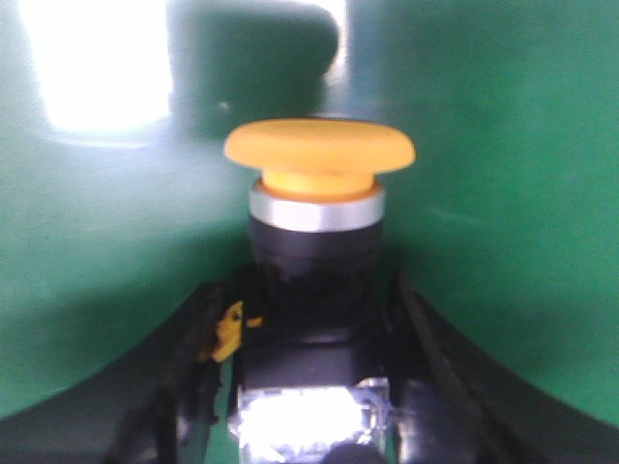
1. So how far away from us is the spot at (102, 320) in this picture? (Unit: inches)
5.0 in
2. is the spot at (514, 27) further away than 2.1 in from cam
Yes
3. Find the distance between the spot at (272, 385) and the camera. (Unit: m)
0.100 m
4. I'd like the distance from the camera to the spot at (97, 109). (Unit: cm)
11.3 cm
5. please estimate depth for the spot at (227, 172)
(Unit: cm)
12.0 cm
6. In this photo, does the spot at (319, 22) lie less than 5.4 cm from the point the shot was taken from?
No
